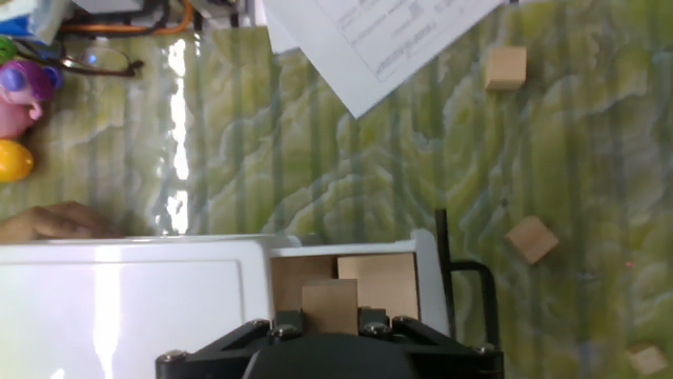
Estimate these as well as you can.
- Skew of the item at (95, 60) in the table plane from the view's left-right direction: 5 deg
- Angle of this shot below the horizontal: 83 deg
